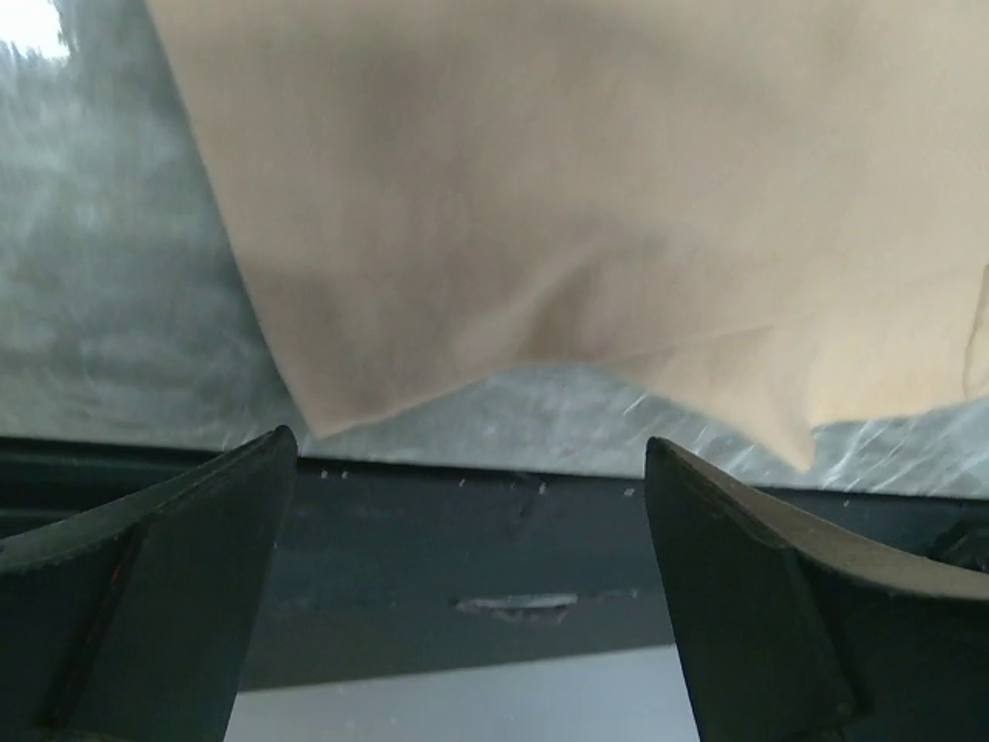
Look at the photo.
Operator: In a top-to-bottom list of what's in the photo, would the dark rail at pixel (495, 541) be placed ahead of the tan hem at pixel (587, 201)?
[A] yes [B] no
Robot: [B] no
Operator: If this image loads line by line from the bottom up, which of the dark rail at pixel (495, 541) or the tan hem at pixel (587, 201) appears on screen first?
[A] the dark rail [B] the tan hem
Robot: [A] the dark rail
